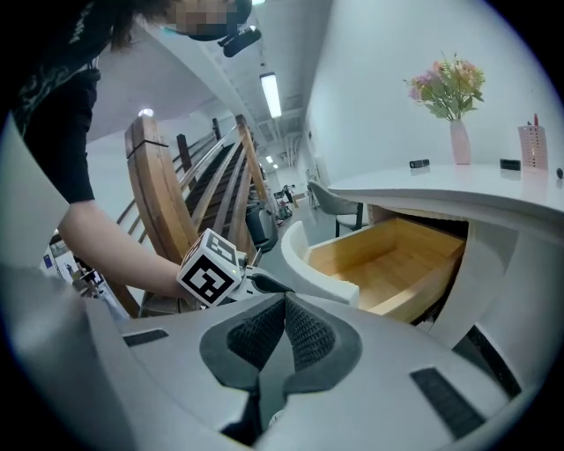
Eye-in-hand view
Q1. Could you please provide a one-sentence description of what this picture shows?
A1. A wide-angle view over a gripper shows an open, empty wooden drawer in a white table, with a vase of flowers on top, a person's arm near a cube bearing black-and-white markers, and a wooden-railed staircase in the background.

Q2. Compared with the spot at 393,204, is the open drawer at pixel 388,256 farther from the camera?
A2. Yes.

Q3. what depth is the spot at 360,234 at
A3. Around 32.4 cm.

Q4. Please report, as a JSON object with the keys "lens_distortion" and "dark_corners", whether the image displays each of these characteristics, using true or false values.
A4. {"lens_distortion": true, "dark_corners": true}

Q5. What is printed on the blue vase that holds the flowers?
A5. The vase holding the flowers is pink rather than blue, and no printing is discernible on it.

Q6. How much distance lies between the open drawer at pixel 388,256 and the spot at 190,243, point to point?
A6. Around 76.3 cm.

